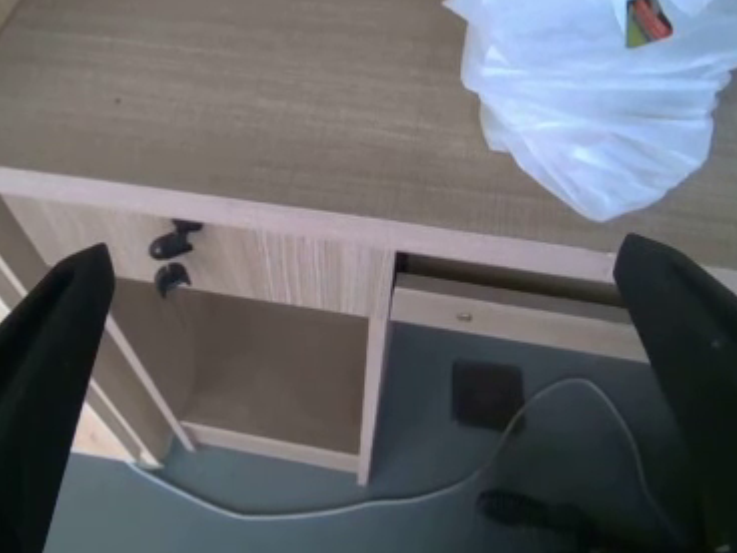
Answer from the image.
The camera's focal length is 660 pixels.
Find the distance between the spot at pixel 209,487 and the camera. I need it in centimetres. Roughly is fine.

The distance between the lens and the spot at pixel 209,487 is 96 cm.

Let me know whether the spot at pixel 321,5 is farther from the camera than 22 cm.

Yes.

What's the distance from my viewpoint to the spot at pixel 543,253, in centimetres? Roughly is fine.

The depth of the spot at pixel 543,253 is 38 cm.

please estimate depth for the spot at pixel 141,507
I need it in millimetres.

The estimated depth of the spot at pixel 141,507 from the camera is 935 mm.

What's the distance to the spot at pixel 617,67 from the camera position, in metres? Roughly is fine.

The distance between the lens and the spot at pixel 617,67 is 0.32 m.

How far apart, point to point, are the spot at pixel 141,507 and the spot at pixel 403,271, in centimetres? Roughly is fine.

Measured point to point, the spot at pixel 141,507 and the spot at pixel 403,271 are 68 cm apart.

